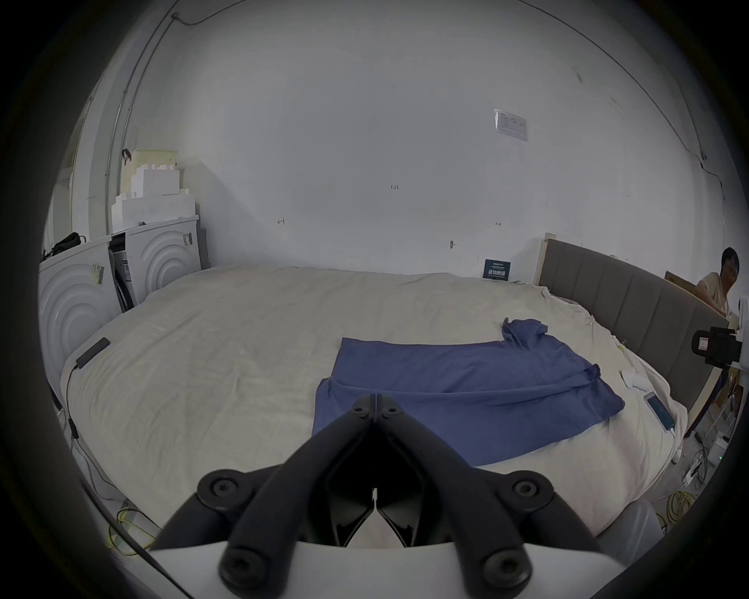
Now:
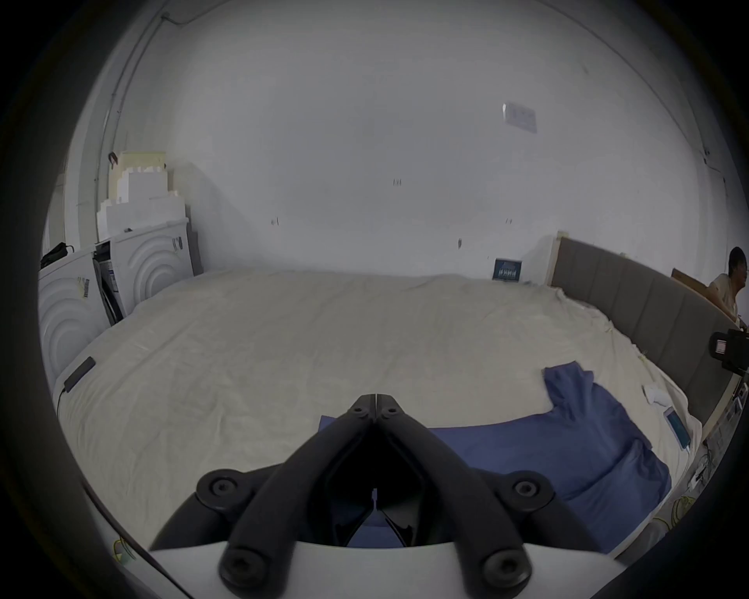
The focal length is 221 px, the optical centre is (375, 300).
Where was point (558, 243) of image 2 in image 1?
[546, 244]
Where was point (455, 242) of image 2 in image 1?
[448, 243]
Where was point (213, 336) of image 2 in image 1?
[227, 318]
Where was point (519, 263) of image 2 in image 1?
[507, 264]
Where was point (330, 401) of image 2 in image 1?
[331, 366]
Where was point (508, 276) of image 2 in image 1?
[497, 275]
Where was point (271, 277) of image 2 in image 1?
[277, 271]
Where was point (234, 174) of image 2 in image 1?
[243, 176]
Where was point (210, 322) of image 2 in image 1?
[224, 307]
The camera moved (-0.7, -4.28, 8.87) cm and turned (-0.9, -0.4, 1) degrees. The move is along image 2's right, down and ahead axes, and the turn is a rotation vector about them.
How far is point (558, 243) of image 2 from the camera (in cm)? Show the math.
In image 1: (546, 244)
Lens distortion: too large to triangulate
Depth by eye ≈ 90.5 cm
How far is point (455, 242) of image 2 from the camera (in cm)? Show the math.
In image 1: (448, 243)
Lens distortion: small
Corrected for the turn = (448, 243) rotated by (0.9, 0.4, -1) degrees = (449, 238)
Parallax in x = 449 − 455 = -6 px, too small to triangulate
Depth by eye ≈ 104.5 cm
